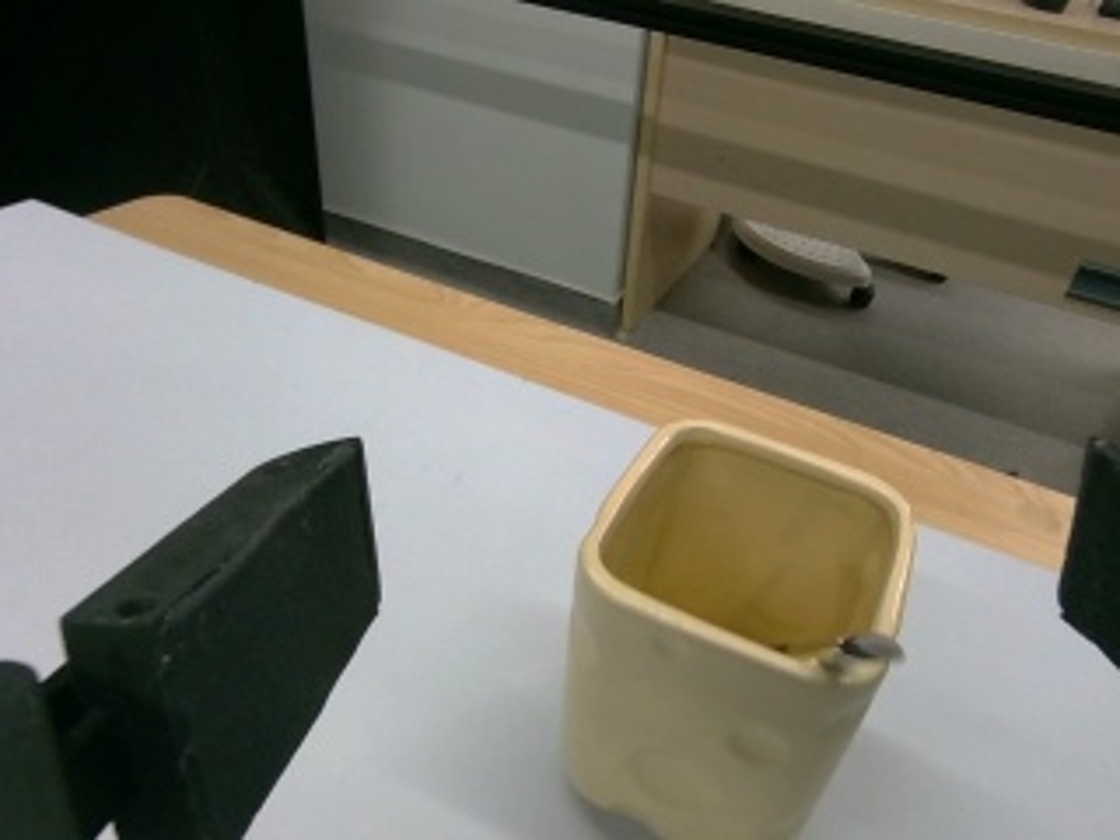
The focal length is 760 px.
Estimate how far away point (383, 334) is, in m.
0.455
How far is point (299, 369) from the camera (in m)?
0.418
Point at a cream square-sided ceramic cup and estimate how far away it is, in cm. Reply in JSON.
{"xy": [743, 561], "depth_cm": 26.1}
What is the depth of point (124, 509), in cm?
32.4
